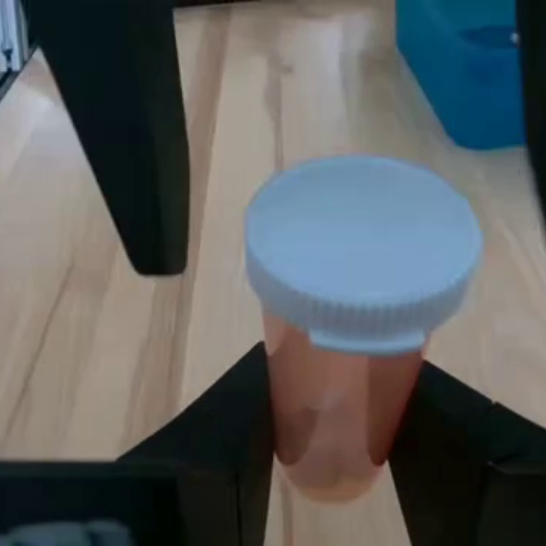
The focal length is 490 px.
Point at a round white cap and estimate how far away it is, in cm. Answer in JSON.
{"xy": [366, 234], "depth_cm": 5.4}
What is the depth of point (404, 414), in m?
0.08
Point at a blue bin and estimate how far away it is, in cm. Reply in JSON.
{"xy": [480, 69], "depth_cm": 26.2}
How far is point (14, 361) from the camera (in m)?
0.23
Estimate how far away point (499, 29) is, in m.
0.40
